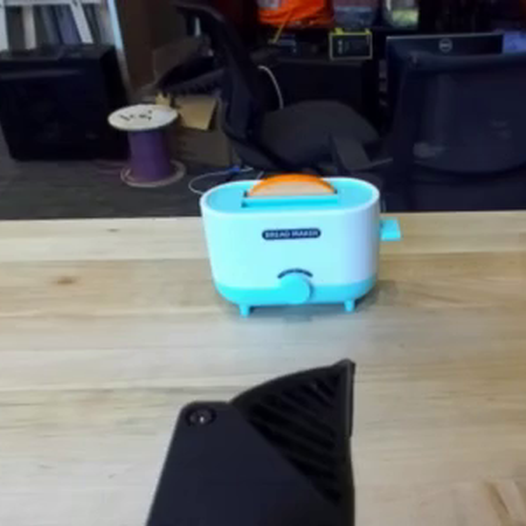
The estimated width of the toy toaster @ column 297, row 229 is 10 cm.
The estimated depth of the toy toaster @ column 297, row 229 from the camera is 46 cm.
